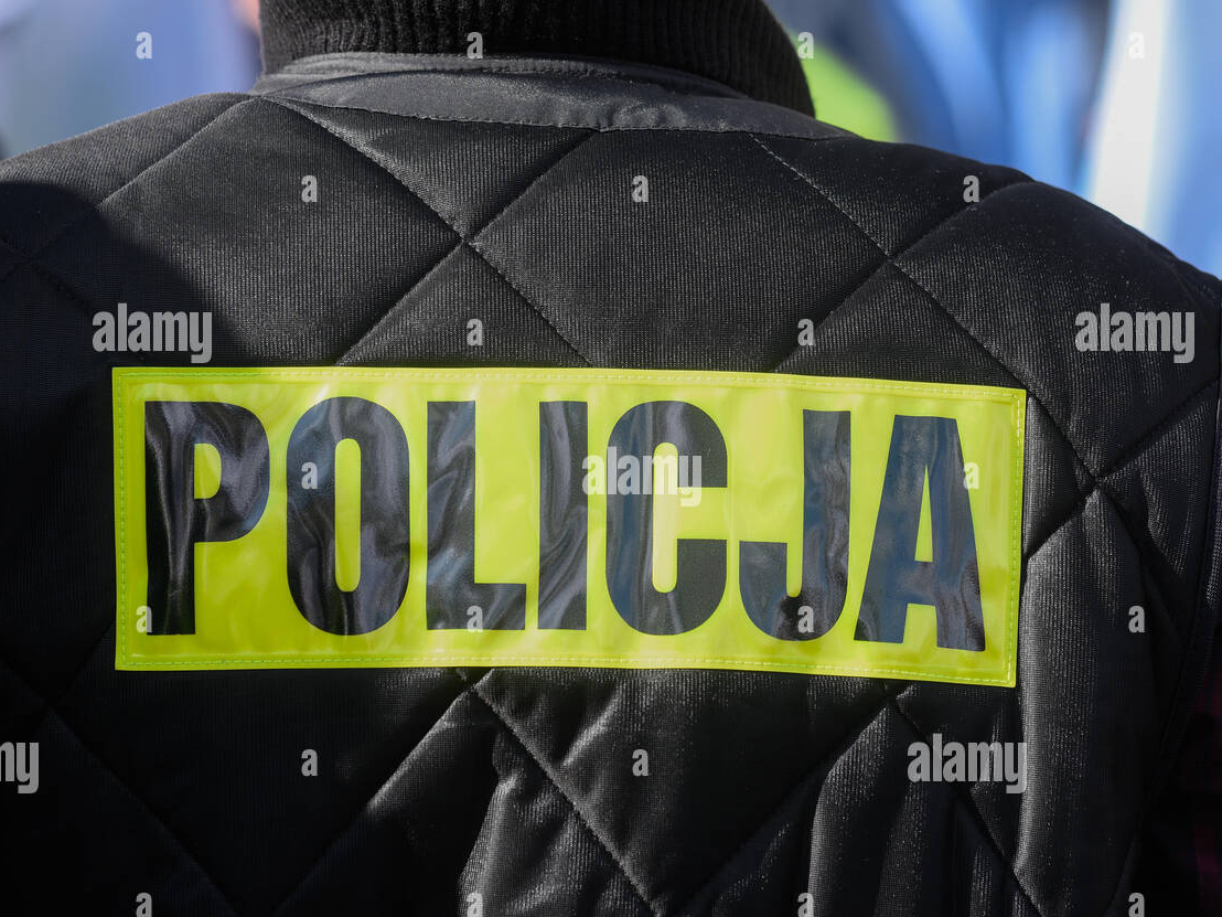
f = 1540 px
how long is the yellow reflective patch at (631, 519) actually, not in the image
~297 millimetres
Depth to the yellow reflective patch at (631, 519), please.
~511 millimetres
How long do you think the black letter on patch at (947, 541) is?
~75 millimetres
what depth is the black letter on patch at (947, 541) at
~517 millimetres
